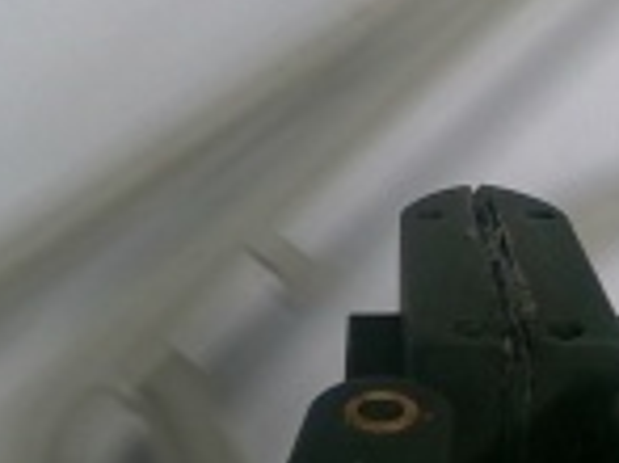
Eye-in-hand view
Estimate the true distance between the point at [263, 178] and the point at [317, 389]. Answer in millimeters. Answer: about 42 millimeters
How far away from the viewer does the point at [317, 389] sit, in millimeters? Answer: about 162 millimeters
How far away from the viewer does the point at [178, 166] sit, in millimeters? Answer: about 178 millimeters
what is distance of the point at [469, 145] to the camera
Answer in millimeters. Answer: about 177 millimeters
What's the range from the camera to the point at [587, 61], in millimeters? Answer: about 182 millimeters
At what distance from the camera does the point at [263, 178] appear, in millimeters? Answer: about 177 millimeters
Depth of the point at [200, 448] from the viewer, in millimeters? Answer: about 160 millimeters
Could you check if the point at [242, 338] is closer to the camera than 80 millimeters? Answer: no
